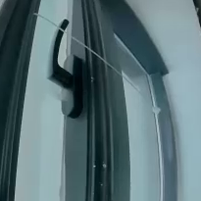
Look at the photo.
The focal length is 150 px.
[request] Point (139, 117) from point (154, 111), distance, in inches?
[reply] 9.5 inches
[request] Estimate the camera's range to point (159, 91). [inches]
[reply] 35.5 inches
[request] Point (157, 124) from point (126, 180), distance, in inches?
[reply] 26.2 inches
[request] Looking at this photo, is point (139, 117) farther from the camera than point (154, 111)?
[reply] no
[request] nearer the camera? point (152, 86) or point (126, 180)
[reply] point (126, 180)
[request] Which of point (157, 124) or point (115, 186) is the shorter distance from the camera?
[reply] point (115, 186)
